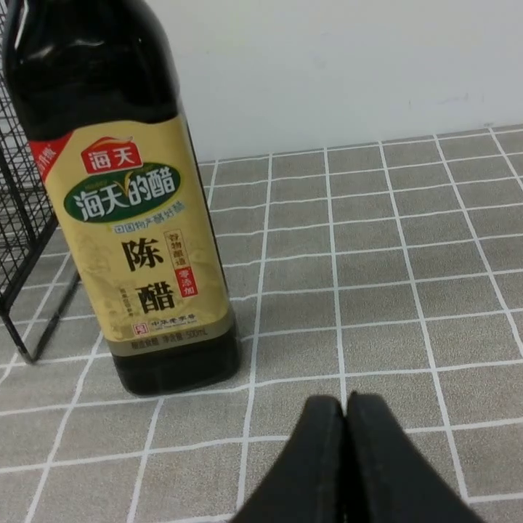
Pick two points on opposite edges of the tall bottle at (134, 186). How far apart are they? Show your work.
Real size ≈ 6.7 cm
Opposite edges: (53, 209), (199, 169)
Size in the image = √((199 − 53)² + (209 − 169)²) = 151 px
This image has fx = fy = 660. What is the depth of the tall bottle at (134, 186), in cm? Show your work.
Distance from the camera = focal length × real size / size in the image = 660 × 6.7 / 151 = 29.3 cm
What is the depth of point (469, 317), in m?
0.385
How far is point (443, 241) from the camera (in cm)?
44.9
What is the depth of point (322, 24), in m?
0.524
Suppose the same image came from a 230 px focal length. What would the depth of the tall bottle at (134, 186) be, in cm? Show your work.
Distance from the camera = focal length × real size / size in the image = 230 × 6.7 / 151 = 10.2 cm
